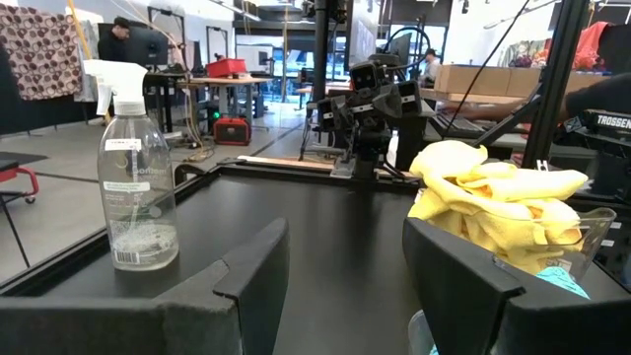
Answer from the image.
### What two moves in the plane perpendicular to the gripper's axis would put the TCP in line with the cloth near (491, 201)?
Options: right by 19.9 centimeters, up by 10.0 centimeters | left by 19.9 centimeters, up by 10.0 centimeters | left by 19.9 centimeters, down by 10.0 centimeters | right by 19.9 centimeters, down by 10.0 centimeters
right by 19.9 centimeters, down by 10.0 centimeters

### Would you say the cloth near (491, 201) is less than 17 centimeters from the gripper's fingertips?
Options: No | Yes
No

